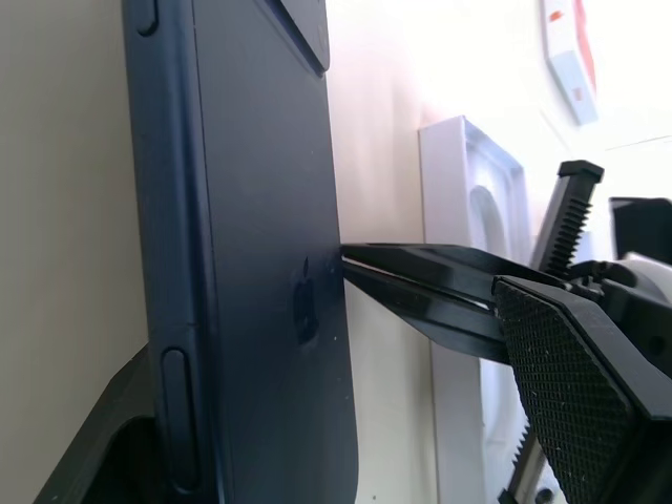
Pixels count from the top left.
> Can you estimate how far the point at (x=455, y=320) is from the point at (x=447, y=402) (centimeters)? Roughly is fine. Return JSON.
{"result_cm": 7}
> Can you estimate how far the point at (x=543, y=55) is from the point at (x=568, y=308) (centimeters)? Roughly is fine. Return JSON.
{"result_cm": 43}
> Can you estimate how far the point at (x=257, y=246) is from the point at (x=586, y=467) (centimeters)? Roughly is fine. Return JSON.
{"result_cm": 6}
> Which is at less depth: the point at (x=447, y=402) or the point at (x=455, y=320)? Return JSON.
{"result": "point at (x=455, y=320)"}
